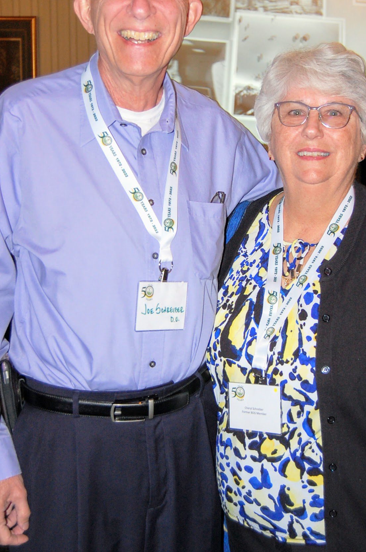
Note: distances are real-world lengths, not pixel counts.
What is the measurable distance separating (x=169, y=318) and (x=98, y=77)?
622mm

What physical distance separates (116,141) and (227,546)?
117cm

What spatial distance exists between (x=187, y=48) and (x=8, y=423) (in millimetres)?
6415

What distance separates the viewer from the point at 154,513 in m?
1.52

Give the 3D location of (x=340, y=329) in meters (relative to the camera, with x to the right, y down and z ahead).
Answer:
(0.35, 0.12, 1.39)

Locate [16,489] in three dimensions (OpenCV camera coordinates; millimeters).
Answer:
(-377, 482, 1445)

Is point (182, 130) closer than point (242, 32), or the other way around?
point (182, 130)

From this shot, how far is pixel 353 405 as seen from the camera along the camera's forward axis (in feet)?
4.51

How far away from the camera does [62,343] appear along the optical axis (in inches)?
56.7

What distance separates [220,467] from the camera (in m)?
1.58

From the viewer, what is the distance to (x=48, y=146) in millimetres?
1432

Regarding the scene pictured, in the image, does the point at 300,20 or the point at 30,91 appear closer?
the point at 30,91

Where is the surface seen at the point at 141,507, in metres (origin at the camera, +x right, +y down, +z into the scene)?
(-0.10, 0.55, 1.49)

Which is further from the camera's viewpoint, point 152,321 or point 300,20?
point 300,20

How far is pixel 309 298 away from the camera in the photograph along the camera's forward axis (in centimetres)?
147

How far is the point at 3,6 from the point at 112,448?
755cm

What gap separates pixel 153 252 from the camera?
1.47m

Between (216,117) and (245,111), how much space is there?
561 centimetres

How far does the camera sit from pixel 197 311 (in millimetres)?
1527

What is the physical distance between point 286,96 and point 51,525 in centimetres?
118

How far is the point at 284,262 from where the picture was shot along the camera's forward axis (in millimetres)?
1586
